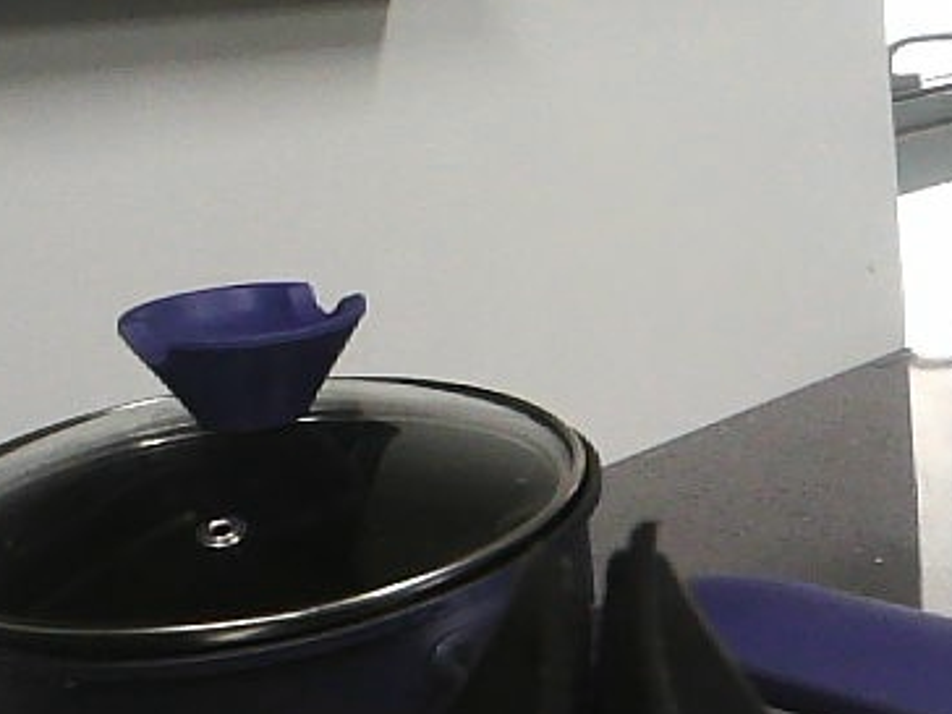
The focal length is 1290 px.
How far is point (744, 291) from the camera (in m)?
0.818
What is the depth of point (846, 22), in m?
0.857
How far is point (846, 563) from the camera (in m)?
0.608
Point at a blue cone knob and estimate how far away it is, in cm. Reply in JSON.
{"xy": [247, 351], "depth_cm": 30.0}
